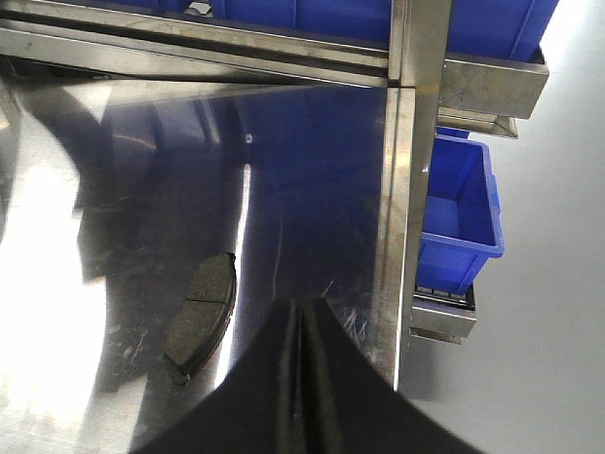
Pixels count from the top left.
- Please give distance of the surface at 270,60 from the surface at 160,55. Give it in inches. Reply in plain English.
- Best guess: 5.7 inches.
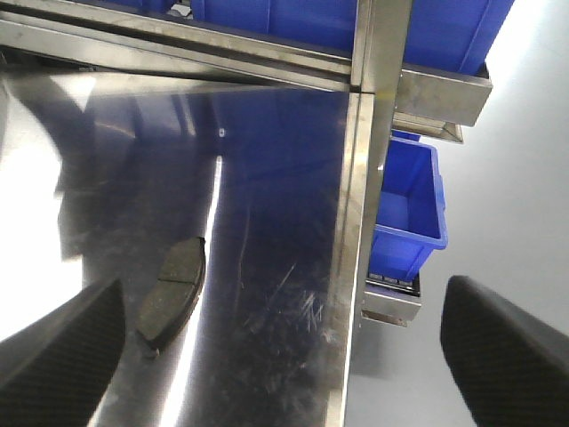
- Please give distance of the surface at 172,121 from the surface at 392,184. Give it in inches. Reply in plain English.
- Best guess: 33.9 inches.
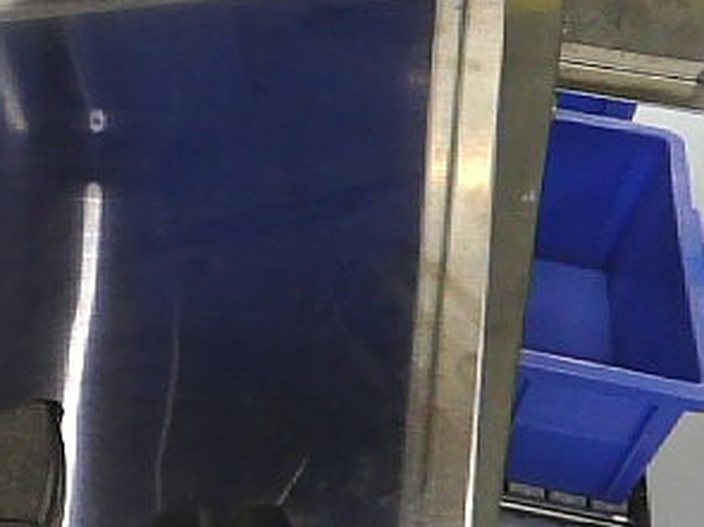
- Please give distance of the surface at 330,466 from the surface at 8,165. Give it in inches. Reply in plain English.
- Best guess: 8.7 inches.
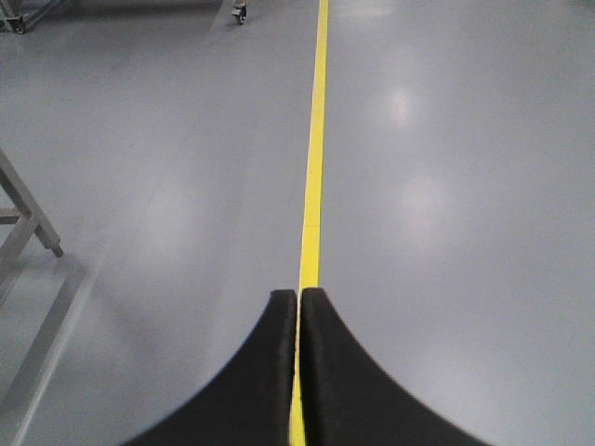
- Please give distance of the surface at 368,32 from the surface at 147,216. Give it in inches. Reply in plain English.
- Best guess: 62.5 inches.
